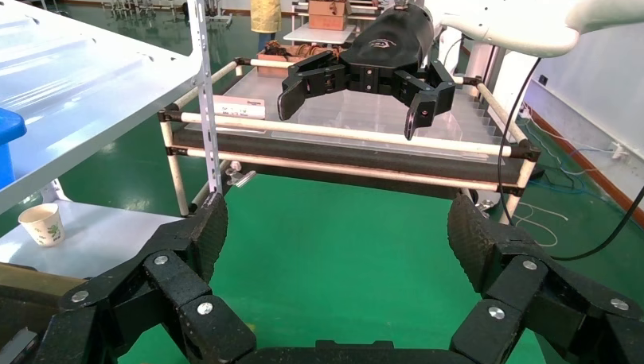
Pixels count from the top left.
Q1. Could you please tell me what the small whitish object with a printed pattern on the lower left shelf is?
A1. It is a paper cup.

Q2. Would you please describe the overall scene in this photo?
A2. This is an indoor workspace with a shiny green floor, seen from between two black gripper fingers. A white robot arm with a black gripper reaches over a cart with a pale tubular frame, and shelves stand on the left. Boxes and part of a person in yellow clothing can be seen in the background.

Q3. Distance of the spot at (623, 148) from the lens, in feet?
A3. about 7.1 ft

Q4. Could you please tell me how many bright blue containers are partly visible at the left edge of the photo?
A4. There is one bright blue container partly visible at the left edge.

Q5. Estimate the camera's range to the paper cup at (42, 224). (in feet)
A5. about 2.5 ft

